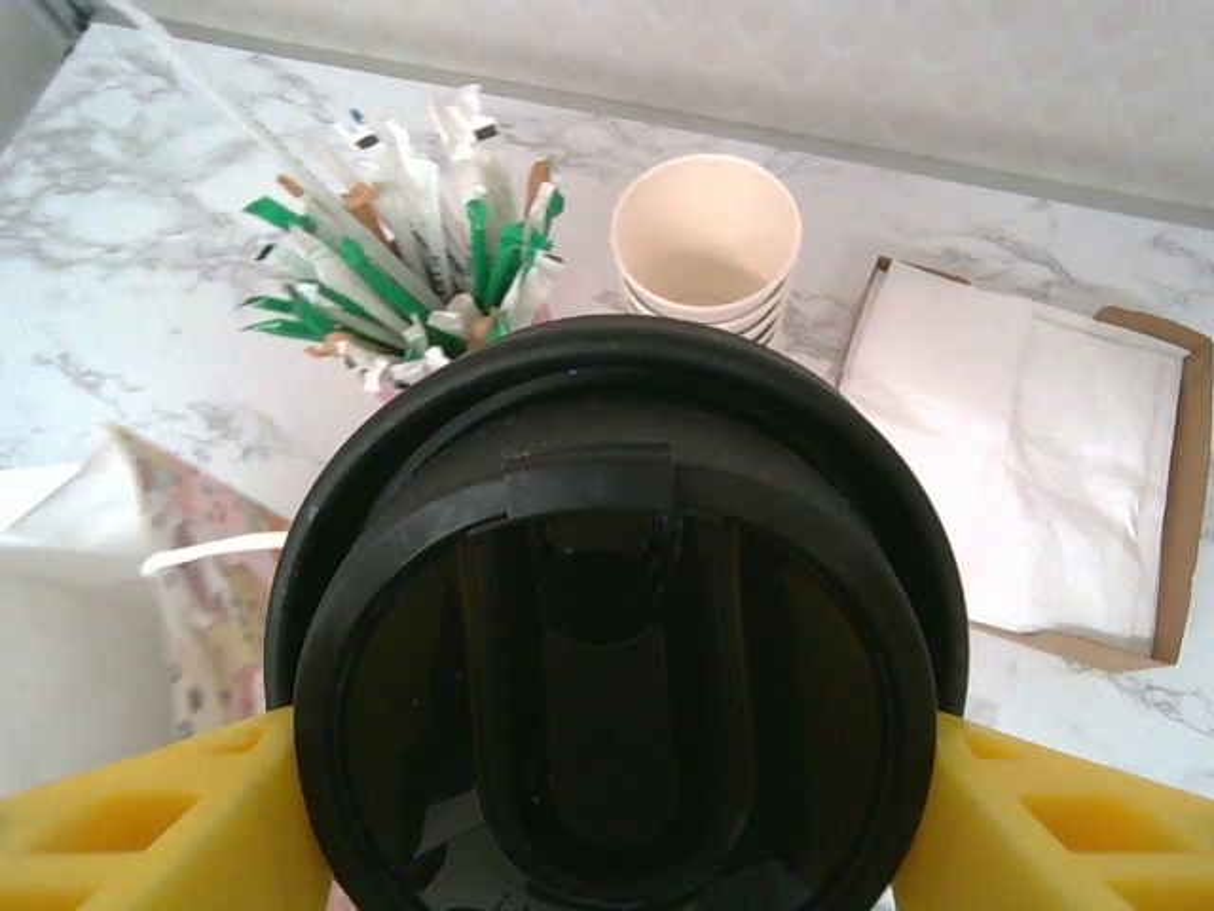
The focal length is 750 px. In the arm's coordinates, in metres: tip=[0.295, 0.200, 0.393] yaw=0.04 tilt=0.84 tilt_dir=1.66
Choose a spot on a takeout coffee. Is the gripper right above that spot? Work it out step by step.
Takeout coffee: pixel (617, 646)
Going straight down, the gripper lands at: (610, 745)
Gap right in the image ≈ 0.001 m
Gap up in the image ≈ 0.010 m
Image right, in the arm's axes = (cos(yaw), sin(yaw)) = (cos(0.04), sin(0.04)) = (0.999, 0.040)
Image up, in the arm's axes = (-sin(yaw), cos(yaw)) = (-0.040, 0.999)
Move = gap right × image right + gap up × image up = 0.001 × (0.999, 0.040) + 0.010 × (-0.040, 0.999) = (0.001, 0.010) m
Target = tip + move = (0.295, 0.200) + (0.001, 0.010) = (0.296, 0.210) m
Distance to move = √(0.001² + 0.010²) = 0.010 m
Lined up (within 0.02 m)? 0.010 < 0.02, so yes
